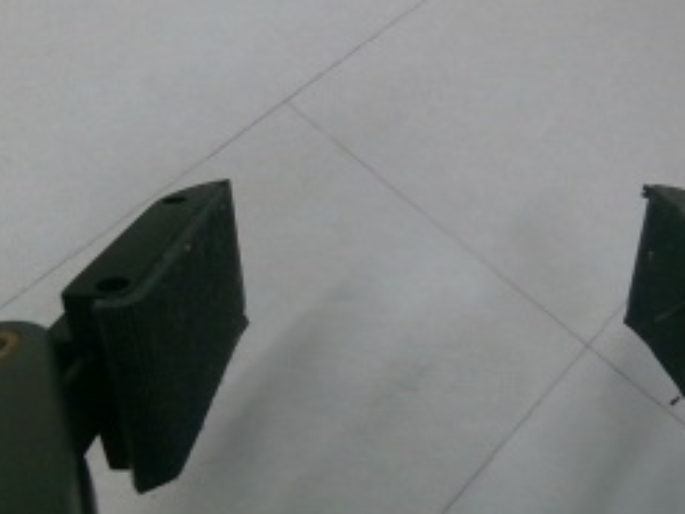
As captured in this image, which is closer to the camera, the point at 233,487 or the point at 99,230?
the point at 233,487

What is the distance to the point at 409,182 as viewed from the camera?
0.140 meters

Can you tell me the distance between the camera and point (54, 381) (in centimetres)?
7.0

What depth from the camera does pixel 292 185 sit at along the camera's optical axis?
14.2cm

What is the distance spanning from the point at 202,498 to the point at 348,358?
3.7cm

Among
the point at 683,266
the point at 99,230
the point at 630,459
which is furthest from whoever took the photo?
the point at 99,230

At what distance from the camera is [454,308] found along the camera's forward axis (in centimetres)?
12.5

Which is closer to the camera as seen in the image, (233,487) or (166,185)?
(233,487)

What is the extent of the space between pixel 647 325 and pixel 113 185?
118 millimetres

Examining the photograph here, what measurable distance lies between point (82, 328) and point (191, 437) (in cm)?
2.4

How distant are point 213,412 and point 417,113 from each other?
85mm

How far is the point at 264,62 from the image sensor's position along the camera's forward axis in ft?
0.528

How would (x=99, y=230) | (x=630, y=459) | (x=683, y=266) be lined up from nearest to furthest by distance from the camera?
(x=683, y=266) < (x=630, y=459) < (x=99, y=230)

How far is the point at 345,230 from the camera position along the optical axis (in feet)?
0.445

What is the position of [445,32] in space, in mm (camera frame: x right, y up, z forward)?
(28, 60, 162)

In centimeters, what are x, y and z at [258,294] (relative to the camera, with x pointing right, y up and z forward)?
(-1.7, -0.8, 13.0)

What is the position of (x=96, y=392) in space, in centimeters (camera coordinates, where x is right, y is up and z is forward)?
(-3.1, -1.7, 7.9)

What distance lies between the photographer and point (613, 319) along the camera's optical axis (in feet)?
0.397

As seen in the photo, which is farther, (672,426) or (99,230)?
(99,230)

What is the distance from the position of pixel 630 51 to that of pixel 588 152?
3.6 cm

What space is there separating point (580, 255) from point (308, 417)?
0.067 meters

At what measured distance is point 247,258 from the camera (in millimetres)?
134

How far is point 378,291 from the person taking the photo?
0.420ft
